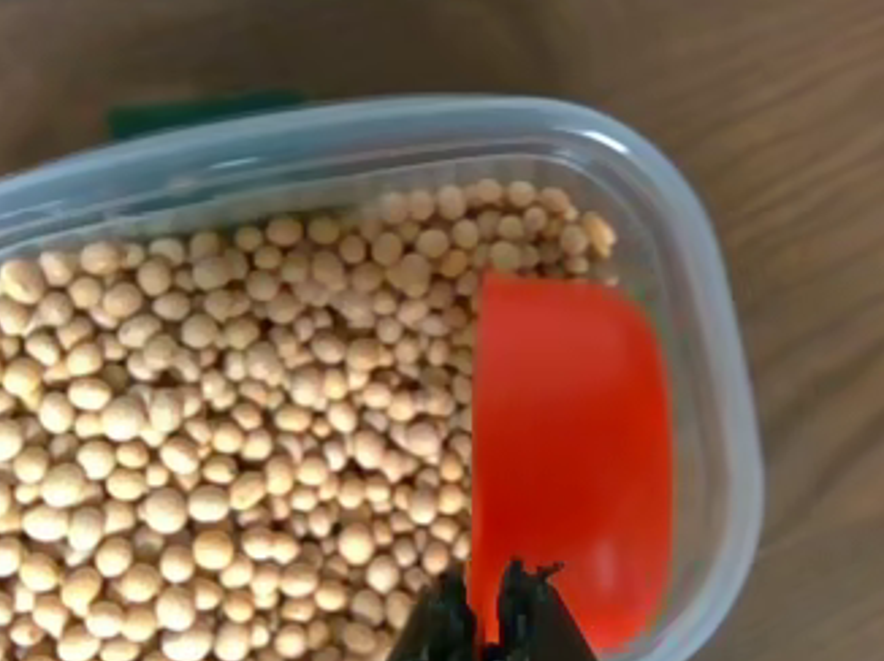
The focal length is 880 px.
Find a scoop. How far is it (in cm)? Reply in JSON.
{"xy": [570, 394], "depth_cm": 12.9}
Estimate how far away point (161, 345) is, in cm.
16.5
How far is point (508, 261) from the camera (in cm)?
18.7
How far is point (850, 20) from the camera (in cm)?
26.5
